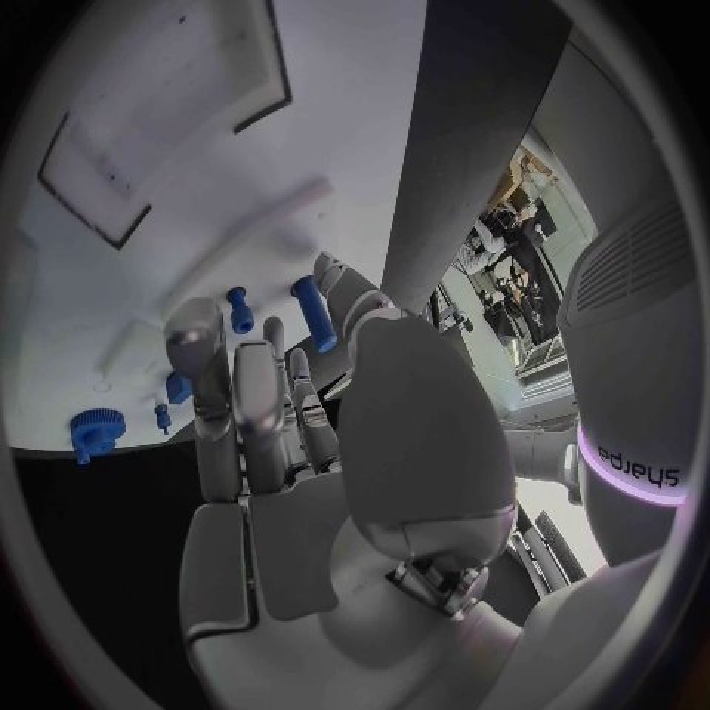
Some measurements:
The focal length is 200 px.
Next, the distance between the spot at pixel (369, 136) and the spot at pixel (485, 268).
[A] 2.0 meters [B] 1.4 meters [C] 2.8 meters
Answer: C
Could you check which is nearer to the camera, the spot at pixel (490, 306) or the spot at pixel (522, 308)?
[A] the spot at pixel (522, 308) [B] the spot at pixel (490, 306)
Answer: A
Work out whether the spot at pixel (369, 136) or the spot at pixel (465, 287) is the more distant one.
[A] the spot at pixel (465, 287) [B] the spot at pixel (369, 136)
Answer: A
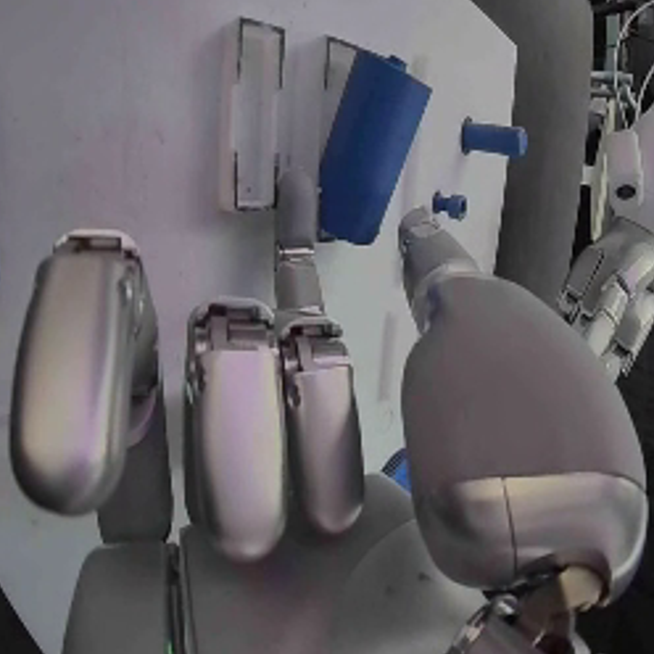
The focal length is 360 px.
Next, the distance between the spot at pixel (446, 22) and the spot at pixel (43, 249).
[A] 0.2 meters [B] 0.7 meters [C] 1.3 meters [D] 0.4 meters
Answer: A
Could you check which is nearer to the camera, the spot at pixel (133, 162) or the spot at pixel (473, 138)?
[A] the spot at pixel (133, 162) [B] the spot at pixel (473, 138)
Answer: A
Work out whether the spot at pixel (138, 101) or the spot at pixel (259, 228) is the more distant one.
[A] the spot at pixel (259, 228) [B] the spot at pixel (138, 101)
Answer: A
